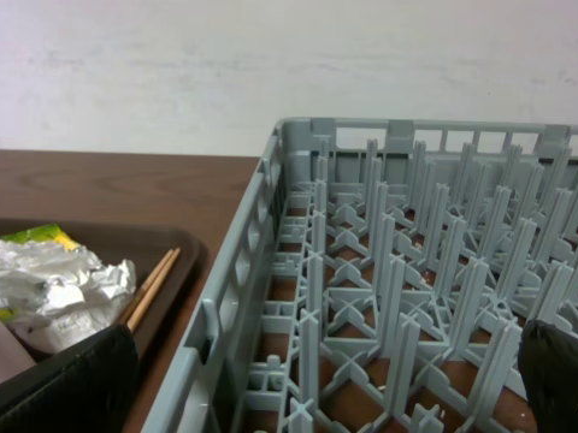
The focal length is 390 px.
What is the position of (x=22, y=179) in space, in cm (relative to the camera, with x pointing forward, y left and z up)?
(57.9, 37.5, 5.2)

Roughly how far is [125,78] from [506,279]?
0.566 m

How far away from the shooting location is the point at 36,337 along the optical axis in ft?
0.925

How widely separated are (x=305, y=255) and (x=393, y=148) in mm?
175

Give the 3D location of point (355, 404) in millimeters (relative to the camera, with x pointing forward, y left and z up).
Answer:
(250, -44, -122)

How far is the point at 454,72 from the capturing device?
1.700 ft

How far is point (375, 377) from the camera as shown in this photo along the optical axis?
26.5 cm

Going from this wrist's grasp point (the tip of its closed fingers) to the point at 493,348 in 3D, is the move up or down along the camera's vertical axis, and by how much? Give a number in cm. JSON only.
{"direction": "down", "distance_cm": 4.2}

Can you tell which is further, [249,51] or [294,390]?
[249,51]

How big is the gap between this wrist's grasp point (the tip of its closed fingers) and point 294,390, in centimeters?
17.7

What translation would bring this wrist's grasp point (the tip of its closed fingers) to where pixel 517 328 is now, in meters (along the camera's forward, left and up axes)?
(0.108, -0.117, -0.027)

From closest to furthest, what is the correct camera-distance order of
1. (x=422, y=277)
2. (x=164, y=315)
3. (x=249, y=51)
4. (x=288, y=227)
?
(x=164, y=315) → (x=422, y=277) → (x=288, y=227) → (x=249, y=51)

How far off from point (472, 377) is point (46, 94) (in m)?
0.683

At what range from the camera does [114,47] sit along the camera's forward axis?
0.573 meters

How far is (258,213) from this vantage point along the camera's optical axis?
317mm

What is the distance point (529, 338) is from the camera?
8.3 centimetres

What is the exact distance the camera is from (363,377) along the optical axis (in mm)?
256

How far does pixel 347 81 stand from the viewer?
1.792ft

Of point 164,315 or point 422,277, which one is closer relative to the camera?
point 164,315

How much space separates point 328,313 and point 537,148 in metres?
0.317

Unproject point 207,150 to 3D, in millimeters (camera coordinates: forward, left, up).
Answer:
(631, 127, 104)

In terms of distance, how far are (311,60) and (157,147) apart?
28.1cm

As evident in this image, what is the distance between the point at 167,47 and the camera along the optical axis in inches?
22.09

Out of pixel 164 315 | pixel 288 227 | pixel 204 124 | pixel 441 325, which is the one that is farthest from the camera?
pixel 204 124

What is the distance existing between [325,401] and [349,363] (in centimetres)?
2.8

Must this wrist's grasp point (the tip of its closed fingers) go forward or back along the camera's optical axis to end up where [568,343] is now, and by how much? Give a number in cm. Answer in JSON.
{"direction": "back", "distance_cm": 2.1}

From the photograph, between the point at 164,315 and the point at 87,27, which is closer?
the point at 164,315
